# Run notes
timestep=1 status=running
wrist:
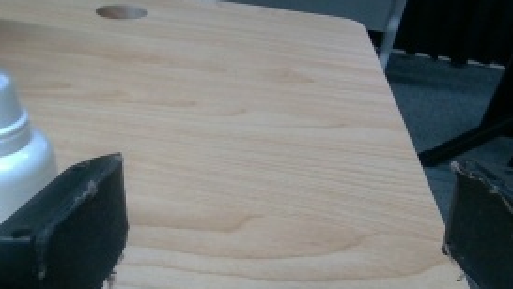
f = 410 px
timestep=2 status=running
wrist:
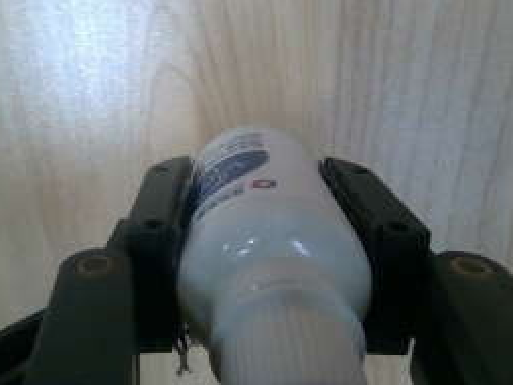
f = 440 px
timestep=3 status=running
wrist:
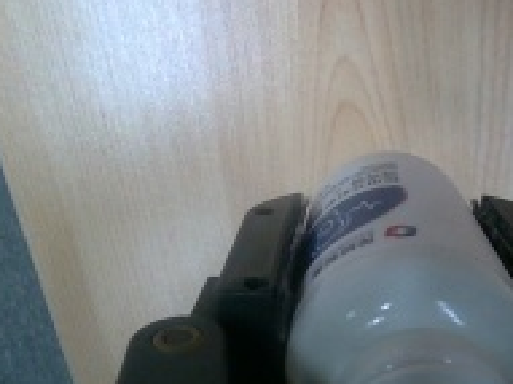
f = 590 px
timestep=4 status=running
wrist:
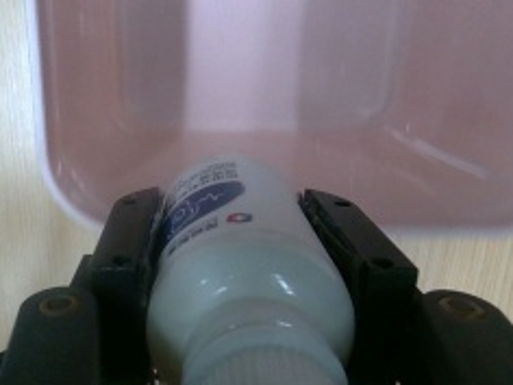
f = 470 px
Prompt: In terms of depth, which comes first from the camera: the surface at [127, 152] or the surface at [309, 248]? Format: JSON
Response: {"value": "surface at [309, 248]"}

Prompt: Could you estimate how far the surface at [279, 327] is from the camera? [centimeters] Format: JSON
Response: {"value_cm": 6.2}

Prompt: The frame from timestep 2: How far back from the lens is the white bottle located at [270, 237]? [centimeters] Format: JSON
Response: {"value_cm": 7.0}

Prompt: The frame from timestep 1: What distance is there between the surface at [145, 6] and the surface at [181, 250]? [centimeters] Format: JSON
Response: {"value_cm": 34.2}

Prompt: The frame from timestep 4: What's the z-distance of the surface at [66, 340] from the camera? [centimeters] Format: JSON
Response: {"value_cm": 6.0}

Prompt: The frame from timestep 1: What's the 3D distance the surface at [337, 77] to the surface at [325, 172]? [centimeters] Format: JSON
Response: {"value_cm": 13.1}

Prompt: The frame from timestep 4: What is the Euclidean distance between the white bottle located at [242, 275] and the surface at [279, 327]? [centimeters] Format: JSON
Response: {"value_cm": 1.0}

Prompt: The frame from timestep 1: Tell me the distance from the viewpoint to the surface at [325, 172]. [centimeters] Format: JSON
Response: {"value_cm": 22.4}

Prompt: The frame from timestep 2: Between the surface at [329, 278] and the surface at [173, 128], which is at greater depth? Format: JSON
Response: {"value": "surface at [173, 128]"}

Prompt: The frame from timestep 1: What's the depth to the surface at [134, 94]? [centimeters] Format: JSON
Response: {"value_cm": 27.0}

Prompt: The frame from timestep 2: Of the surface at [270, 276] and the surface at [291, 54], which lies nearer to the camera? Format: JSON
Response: {"value": "surface at [270, 276]"}

